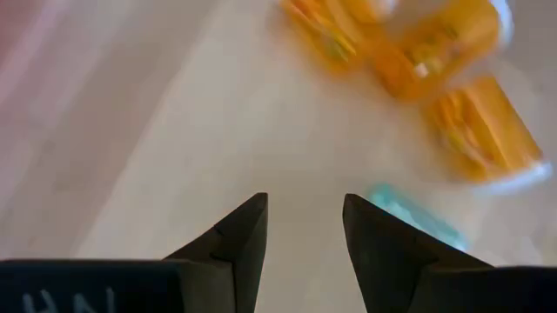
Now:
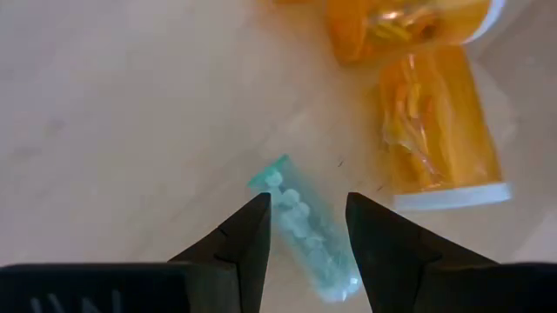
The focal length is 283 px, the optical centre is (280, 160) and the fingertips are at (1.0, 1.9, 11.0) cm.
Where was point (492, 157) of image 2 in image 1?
[530, 142]
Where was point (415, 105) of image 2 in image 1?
[459, 113]
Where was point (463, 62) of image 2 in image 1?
[491, 76]
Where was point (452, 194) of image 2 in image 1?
[509, 176]
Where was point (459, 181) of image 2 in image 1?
[512, 166]
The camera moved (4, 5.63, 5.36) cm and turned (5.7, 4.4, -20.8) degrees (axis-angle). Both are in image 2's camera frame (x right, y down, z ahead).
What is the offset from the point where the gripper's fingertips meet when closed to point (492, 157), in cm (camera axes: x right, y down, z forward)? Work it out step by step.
In image 1: (530, 142)
Lens distortion: small
With the camera's turn undone = (530, 142) rotated by (-5.7, -4.4, 20.8) degrees = (483, 252)
Parallax in y = 252 − 157 = 95 px
Pixels from centre = 252 − 160 = 92 px
Depth = (focal length × move down − pixels from centre × move ahead) / parallax = (283 × 5.63 − 92 × 5.36) / 95 = (1593.29 − 493.12) / 95 = 1100.17 / 95 = 11.6 cm
Right of the camera = (x − centre x) × depth / focal length = (492 − 280) × 11.6 / 283 = 8.7 cm
Down from the camera = (y − centre y) × depth / focal length = (157 − 160) × 11.6 / 283 = -0.1 cm
Offset = (right, down, depth) − fingertips = (8.7, -0.1, 11.6) − (1.0, 1.9, 11.0) = (7.7, -2.0, 0.6) cm
Would closing now pinch that exact spot? no
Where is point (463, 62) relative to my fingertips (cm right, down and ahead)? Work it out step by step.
In image 1: (491, 76)
Lens distortion: small
With the camera's turn undone = (491, 76) rotated by (-5.7, -4.4, 20.8) degrees = (467, 180)
Parallax in y = 180 − 62 = 118 px
Pixels from centre = 180 − 160 = 20 px
Depth = (focal length × move down − pixels from centre × move ahead) / parallax = (283 × 5.63 − 20 × 5.36) / 118 = (1593.29 − 107.2) / 118 = 1486.09 / 118 = 12.6 cm
Right of the camera = (x − centre x) × depth / focal length = (463 − 280) × 12.6 / 283 = 8.1 cm
Down from the camera = (y − centre y) × depth / focal length = (62 − 160) × 12.6 / 283 = -4.4 cm
Offset = (right, down, depth) − fingertips = (8.1, -4.4, 12.6) − (1.0, 1.9, 11.0) = (7.1, -6.3, 1.6) cm
Would closing now pinch that exact spot? no
